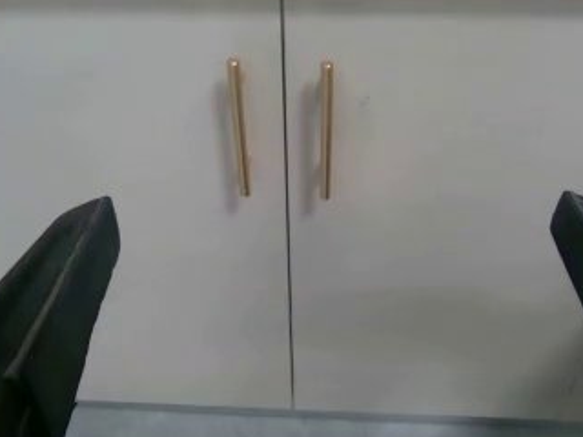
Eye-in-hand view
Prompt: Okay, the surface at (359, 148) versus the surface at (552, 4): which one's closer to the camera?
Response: The surface at (552, 4)

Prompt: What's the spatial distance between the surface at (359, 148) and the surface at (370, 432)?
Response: 64.1 centimeters

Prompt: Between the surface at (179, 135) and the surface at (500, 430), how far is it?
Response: 80.0 centimeters

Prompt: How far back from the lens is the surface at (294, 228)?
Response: 69.1 centimeters

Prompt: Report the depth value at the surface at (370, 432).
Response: 105.1 centimeters

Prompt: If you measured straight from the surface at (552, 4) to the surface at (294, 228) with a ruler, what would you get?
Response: 34.7 centimeters

